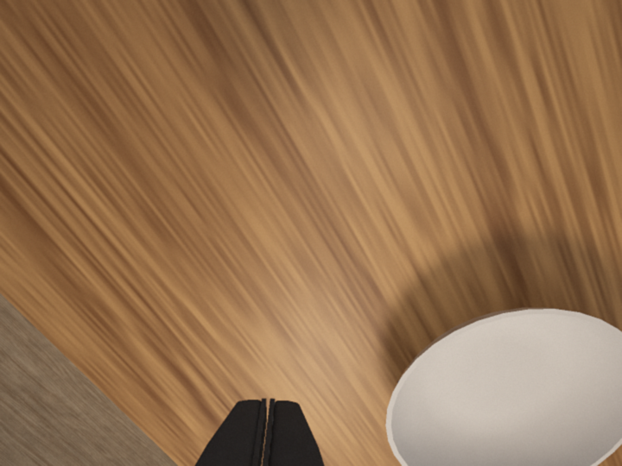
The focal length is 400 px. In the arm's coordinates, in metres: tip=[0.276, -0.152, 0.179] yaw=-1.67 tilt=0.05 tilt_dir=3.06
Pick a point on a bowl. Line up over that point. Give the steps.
Bowl: pixel (511, 393)
Spot straight below the gripper: (284, 269)
Gap right in the picture: about 0.145 m
Gap up in the picture: about -0.083 m
Picture right, in the arm's axes = (cos(yaw), sin(yaw)) = (cos(-1.67), sin(-1.67)) = (-0.099, -0.995)
Picture up, in the arm's axes = (-sin(yaw), cos(yaw)) = (0.995, -0.099)
Move = gap right * picture right + gap up * picture up = 0.145 * (-0.099, -0.995) + (-0.083) * (0.995, -0.099) = (-0.097, -0.136) m
Goal = tip + move = (0.276, -0.152) + (-0.097, -0.136) = (0.179, -0.288) m
Distance to move = sqrt((-0.097)^2 + (-0.136)^2) = 0.167 m
Lined up to begin with (within 0.02 m)? 0.167 >= 0.02, so no
